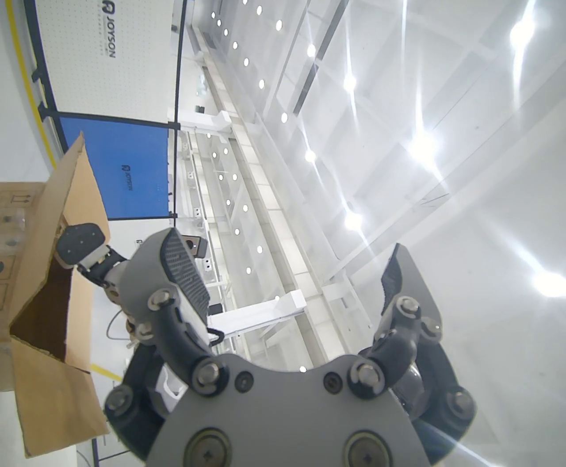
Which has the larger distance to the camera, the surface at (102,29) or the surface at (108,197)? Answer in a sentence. Checking the surface at (102,29) against the surface at (108,197), the farther from the camera turns out to be the surface at (108,197).
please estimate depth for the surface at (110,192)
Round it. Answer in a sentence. The estimated depth of the surface at (110,192) from the camera is 2.5 meters.
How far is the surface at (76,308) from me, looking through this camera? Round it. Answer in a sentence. By my estimate, the surface at (76,308) is 0.4 meters from the camera.
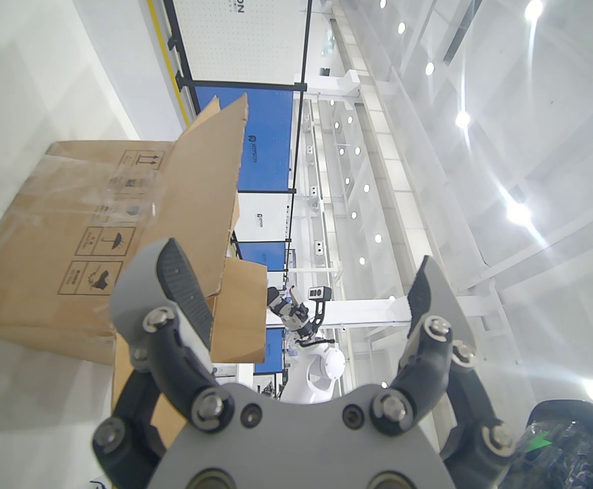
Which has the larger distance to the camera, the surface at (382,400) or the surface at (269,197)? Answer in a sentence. Checking the surface at (382,400) against the surface at (269,197), the farther from the camera turns out to be the surface at (269,197).
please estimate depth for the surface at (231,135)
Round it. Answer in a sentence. The estimated depth of the surface at (231,135) from the camera is 0.2 meters.
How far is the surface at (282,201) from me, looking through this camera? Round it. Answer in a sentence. By my estimate, the surface at (282,201) is 3.7 meters from the camera.
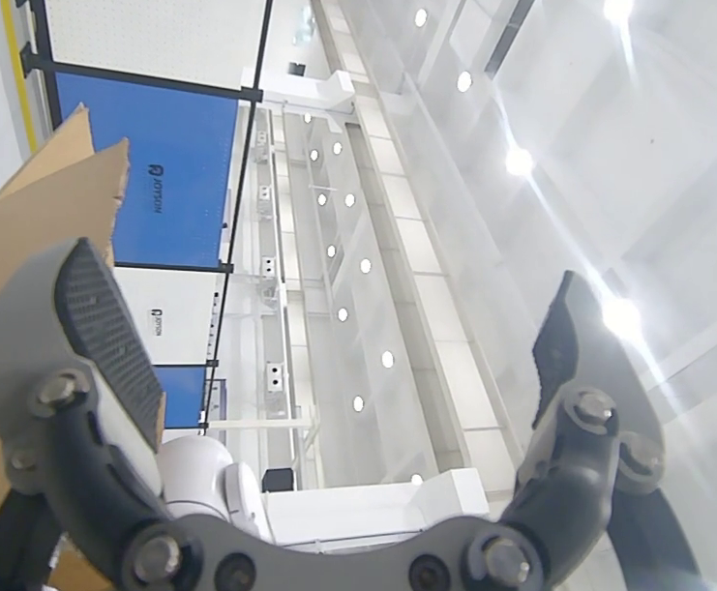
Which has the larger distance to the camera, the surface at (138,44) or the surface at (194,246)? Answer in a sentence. Checking the surface at (138,44) against the surface at (194,246), the farther from the camera turns out to be the surface at (194,246).
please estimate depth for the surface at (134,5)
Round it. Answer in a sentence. The estimated depth of the surface at (134,5) from the camera is 1.9 meters.
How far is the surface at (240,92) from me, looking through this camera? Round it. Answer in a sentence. By my estimate, the surface at (240,92) is 2.4 meters from the camera.
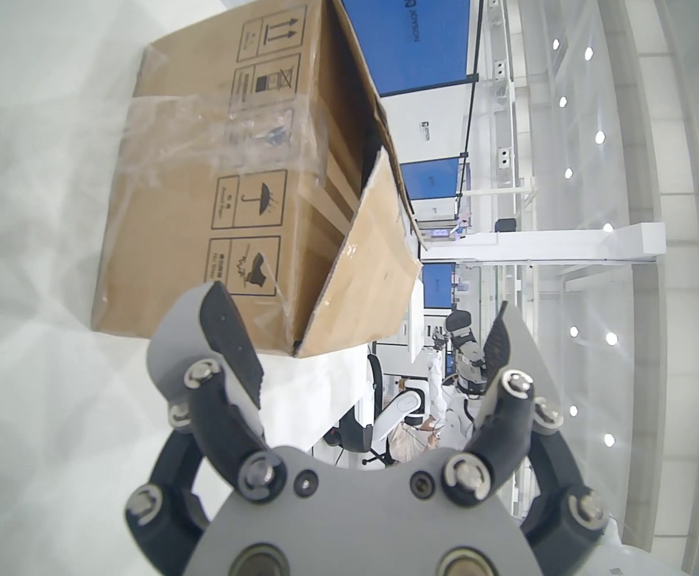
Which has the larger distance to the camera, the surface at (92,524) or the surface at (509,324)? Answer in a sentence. Checking the surface at (92,524) against the surface at (509,324), the farther from the camera turns out to be the surface at (92,524).
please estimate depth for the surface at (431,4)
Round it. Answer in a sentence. The estimated depth of the surface at (431,4) from the camera is 1.9 meters.
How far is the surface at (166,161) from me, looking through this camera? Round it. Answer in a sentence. By my estimate, the surface at (166,161) is 0.2 meters from the camera.
